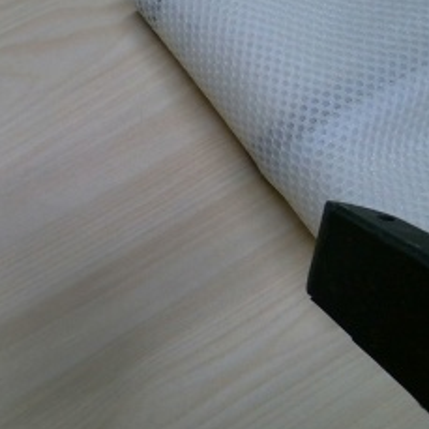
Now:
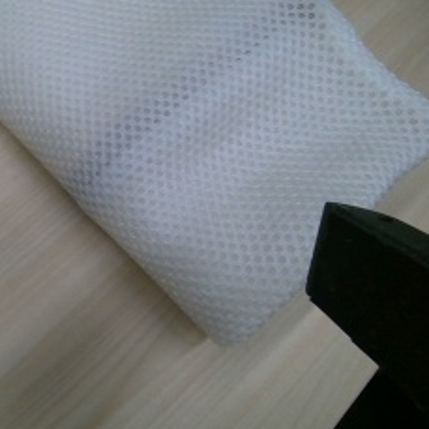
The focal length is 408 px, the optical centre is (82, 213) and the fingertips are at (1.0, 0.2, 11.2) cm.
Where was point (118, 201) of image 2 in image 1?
[303, 173]
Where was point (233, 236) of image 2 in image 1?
out of view
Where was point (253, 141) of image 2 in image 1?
out of view
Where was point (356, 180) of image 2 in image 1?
out of view
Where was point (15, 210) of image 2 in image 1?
[190, 161]
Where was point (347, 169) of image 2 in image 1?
out of view
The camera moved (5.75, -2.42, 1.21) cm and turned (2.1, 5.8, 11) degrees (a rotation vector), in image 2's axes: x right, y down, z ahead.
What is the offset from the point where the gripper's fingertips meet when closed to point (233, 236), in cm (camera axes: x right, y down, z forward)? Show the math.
In image 1: out of view, so can't triangulate
Estimated depth ≈ 15.3 cm
Right of the camera = (x - centre x) × depth / focal length = (233 - 82) × 15.3 / 408 = 5.7 cm
Down from the camera = (y - centre y) × depth / focal length = (236 - 213) × 15.3 / 408 = 0.9 cm
Offset = (right, down, depth) - fingertips = (5.7, 0.9, 15.3) - (1.0, 0.2, 11.2) = (4.7, 0.7, 4.1) cm
Between the fingers? no
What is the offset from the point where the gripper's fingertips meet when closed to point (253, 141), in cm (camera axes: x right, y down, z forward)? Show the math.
In image 1: out of view, so can't triangulate
Estimated depth ≈ 16.4 cm
Right of the camera = (x - centre x) × depth / focal length = (253 - 82) × 16.4 / 408 = 6.9 cm
Down from the camera = (y - centre y) × depth / focal length = (141 - 213) × 16.4 / 408 = -2.9 cm
Offset = (right, down, depth) - fingertips = (6.9, -2.9, 16.4) - (1.0, 0.2, 11.2) = (5.9, -3.1, 5.2) cm
Between the fingers? no
